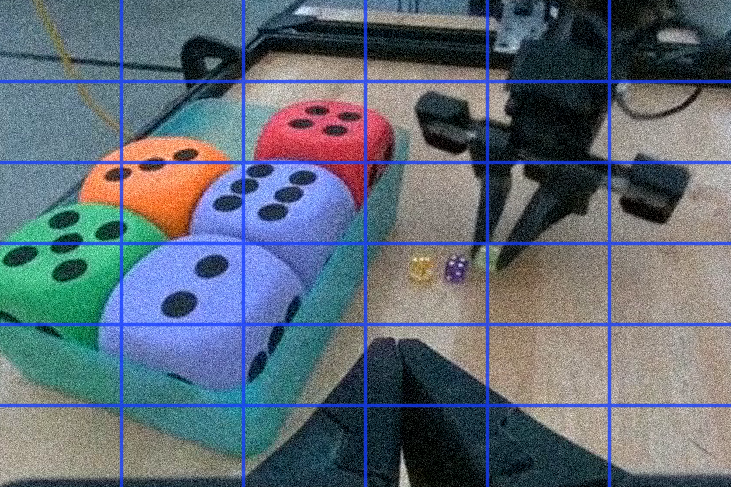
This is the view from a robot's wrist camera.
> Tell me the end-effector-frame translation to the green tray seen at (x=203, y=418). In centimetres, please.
left 7.7, down 10.4, forward 12.4
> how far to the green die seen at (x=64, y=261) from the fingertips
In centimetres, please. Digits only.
23.0
